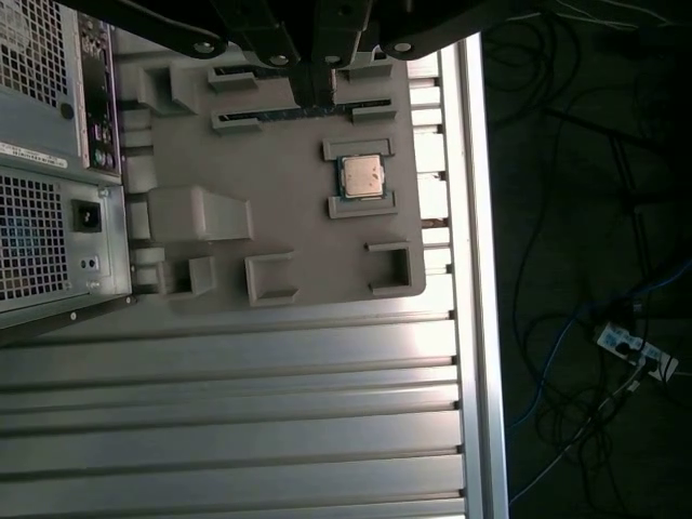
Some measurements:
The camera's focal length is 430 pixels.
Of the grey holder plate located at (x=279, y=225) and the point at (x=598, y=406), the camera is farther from the point at (x=598, y=406).
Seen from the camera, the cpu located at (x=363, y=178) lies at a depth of 34.6 cm.
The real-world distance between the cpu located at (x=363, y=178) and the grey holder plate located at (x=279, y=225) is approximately 8.1 cm.
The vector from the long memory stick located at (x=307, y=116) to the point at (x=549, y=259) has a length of 105.1 cm.
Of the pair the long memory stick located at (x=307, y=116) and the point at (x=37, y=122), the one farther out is the long memory stick located at (x=307, y=116).
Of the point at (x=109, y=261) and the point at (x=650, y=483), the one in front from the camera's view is the point at (x=109, y=261).
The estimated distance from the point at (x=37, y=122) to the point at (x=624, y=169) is 135.1 cm.
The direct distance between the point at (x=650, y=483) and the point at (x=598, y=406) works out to 26.6 cm.
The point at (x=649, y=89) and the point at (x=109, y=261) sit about 142.2 cm from each other.
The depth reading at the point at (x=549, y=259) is 120.2 cm.
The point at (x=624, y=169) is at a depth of 118.7 cm.
